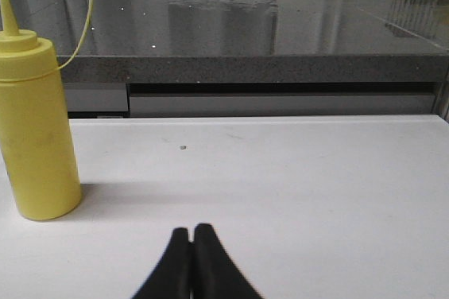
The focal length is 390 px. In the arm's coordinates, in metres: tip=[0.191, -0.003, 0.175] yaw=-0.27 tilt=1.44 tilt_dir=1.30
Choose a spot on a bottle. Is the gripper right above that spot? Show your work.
Bottle: at (31, 118)
Where the gripper would land: below the picture
Error right in the picture ~ -0.140 m
Error up in the picture ~ 0.213 m
Picture right, in the arm's axes = (cos(yaw), sin(yaw)) = (cos(-0.27), sin(-0.27)) = (0.964, -0.267)
Picture up, in the arm's axes = (-sin(yaw), cos(yaw)) = (0.267, 0.964)
Move = error right * picture right + error up * picture up = -0.140 * (0.964, -0.267) + 0.213 * (0.267, 0.964) = (-0.078, 0.243) m
Target = tip + move = (0.191, -0.003) + (-0.078, 0.243) = (0.113, 0.240) m
Distance to move = sqrt((-0.078)**2 + 0.243**2) = 0.255 m
Lined up (within 0.02 m)? 0.255 >= 0.02, so no
